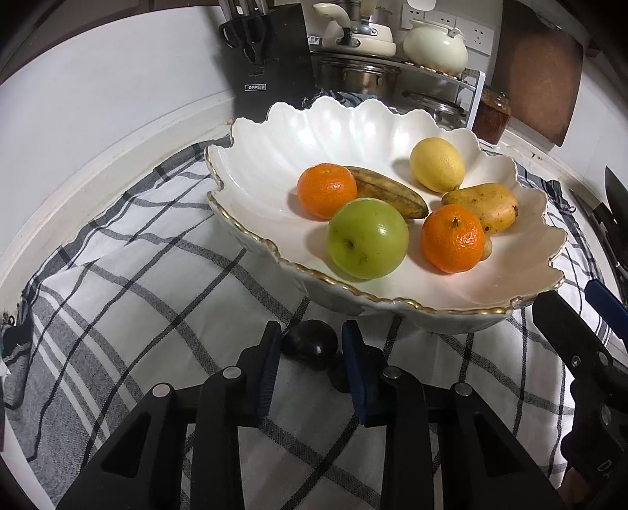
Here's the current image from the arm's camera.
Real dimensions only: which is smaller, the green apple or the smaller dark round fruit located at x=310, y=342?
The smaller dark round fruit.
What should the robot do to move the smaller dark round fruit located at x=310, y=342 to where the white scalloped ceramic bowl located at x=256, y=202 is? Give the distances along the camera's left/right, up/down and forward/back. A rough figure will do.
Left by 4 cm; up by 8 cm; forward by 5 cm.
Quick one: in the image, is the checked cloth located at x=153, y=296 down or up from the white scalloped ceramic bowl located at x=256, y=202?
Down.
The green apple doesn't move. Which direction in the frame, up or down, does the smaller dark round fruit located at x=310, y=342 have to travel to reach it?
Up.
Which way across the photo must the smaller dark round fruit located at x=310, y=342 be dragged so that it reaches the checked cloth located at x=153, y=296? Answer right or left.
Left.
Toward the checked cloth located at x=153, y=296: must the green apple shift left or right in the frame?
Left.
